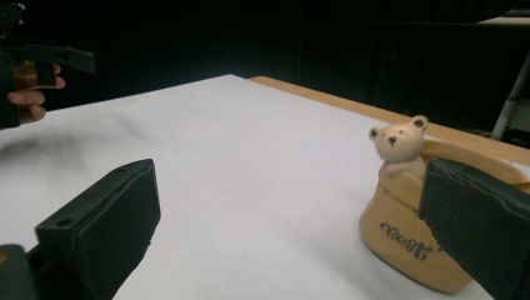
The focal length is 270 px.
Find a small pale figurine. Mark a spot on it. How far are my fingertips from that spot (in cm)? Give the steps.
Where the fingertips would meet: pixel (286, 165), depth: about 11.2 cm
Small pale figurine: pixel (398, 139), depth: about 16.2 cm
Forward = object depth - fingertip depth = 16.2 - 11.2 = 5.0 cm
Right of the fingertips: about 7.1 cm
Down from the fingertips: about -1.3 cm
Straight-line distance = sqrt(forward^2 + right^2 + down^2) = sqrt(5.0^2 + 7.1^2 + (-1.3)^2) = 8.8 cm
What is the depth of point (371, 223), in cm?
20.0
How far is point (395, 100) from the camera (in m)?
1.805
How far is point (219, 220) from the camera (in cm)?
24.7
